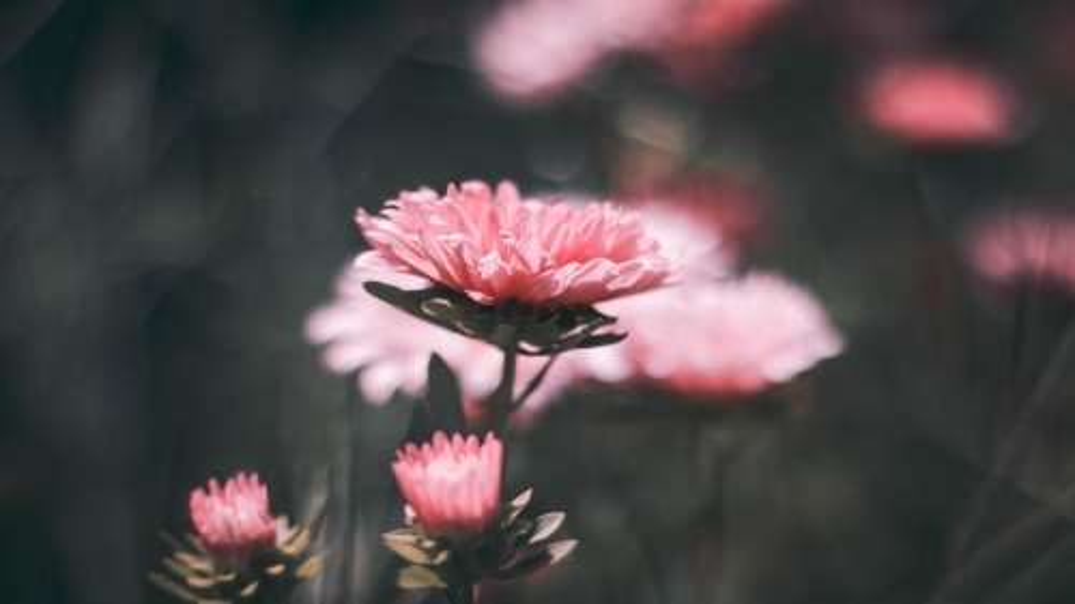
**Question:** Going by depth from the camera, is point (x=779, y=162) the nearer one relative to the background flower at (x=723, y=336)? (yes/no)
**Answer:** No.

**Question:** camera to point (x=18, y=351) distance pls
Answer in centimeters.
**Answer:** Roughly 41.6 cm.

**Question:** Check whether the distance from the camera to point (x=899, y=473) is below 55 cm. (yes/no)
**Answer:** Yes.

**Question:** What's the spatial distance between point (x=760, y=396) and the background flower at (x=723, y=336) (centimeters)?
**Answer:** Roughly 2.3 cm.

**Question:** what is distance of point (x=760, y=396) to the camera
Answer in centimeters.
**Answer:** Roughly 31.1 cm.

